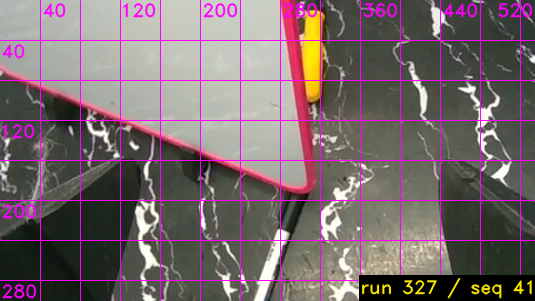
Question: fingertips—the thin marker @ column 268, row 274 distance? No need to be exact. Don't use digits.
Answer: eleven inches

